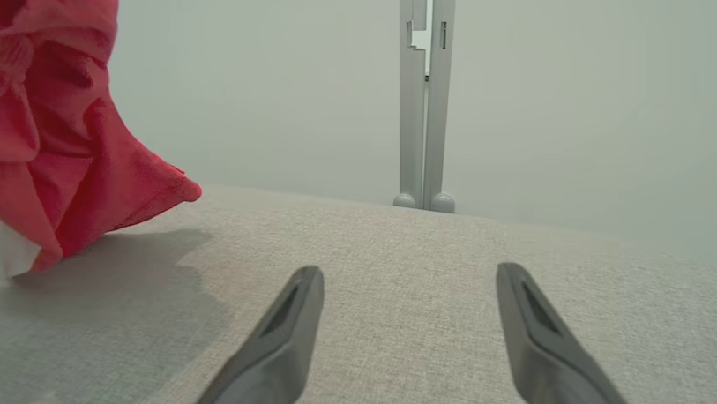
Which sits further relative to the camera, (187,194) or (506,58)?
(506,58)

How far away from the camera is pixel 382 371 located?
21.7 centimetres

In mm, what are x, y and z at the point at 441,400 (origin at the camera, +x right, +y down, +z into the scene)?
(40, 96, 199)

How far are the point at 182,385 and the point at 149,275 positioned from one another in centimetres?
11.3

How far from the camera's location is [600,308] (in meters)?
0.258

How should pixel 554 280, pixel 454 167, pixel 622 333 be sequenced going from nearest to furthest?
pixel 622 333, pixel 554 280, pixel 454 167

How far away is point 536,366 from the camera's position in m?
0.075

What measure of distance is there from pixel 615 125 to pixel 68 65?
2.066 feet

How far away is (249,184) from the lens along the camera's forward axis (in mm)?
842

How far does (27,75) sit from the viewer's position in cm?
24.1

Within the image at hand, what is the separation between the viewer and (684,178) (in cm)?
59.4

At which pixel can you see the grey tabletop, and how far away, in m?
[393, 386], 0.208 m

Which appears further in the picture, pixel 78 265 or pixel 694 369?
pixel 78 265

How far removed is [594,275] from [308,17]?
561mm

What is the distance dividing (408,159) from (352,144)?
98 mm

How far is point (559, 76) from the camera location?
1.979 feet

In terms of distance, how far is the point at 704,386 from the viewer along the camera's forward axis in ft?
0.653

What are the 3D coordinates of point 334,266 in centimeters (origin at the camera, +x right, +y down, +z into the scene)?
(-1.7, 4.7, 30.6)
